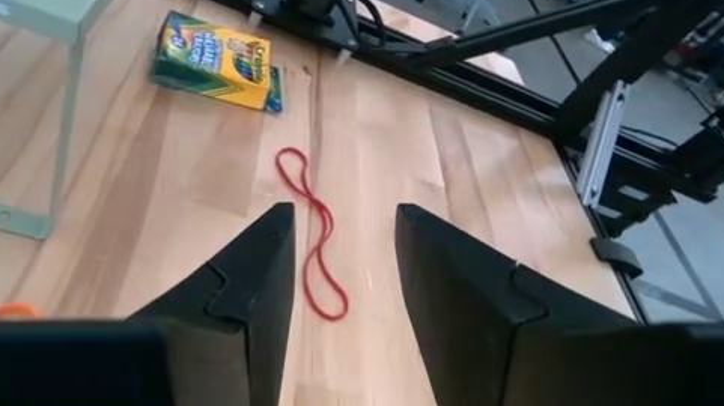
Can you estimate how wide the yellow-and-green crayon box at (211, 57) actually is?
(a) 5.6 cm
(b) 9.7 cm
b
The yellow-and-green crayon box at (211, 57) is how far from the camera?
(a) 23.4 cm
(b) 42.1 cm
b
